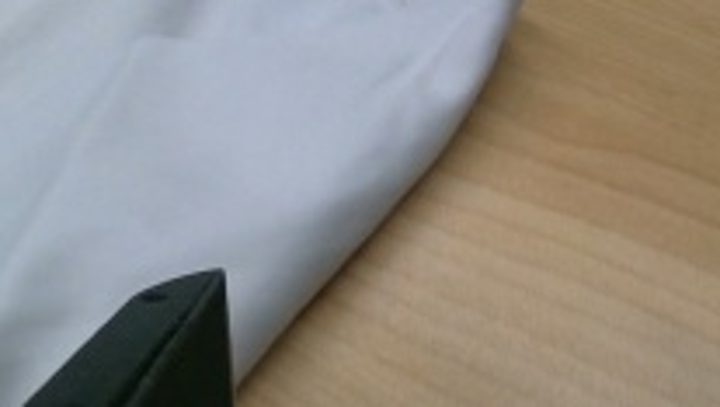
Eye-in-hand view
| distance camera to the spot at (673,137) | 17.0 cm |
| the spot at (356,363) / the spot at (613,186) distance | 6.9 cm |
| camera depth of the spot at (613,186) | 16.3 cm |
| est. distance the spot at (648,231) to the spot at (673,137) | 2.8 cm |
